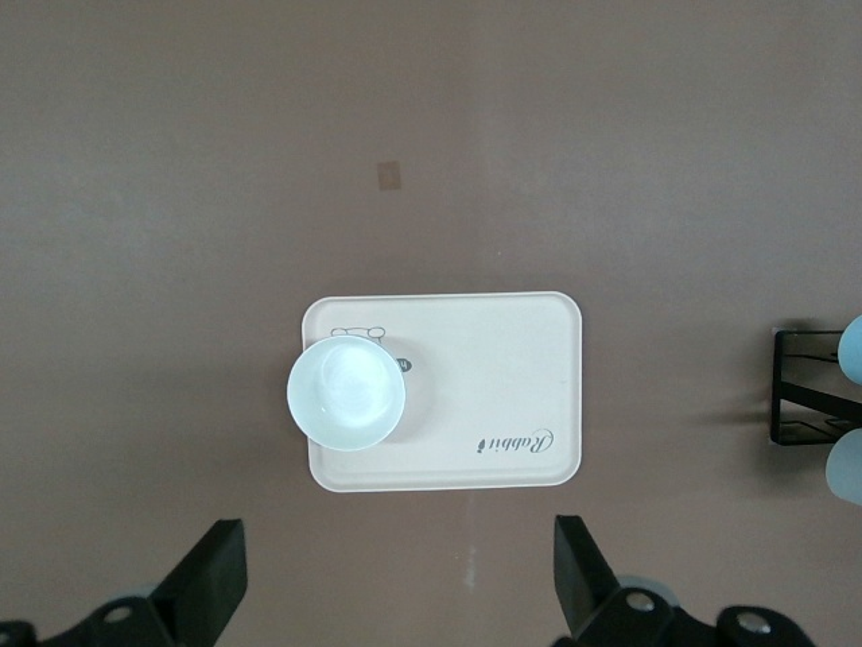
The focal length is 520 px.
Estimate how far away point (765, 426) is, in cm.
59.6
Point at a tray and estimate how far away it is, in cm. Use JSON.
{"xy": [489, 363], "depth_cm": 58.1}
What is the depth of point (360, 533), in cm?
60.1
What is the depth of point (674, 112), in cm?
55.7
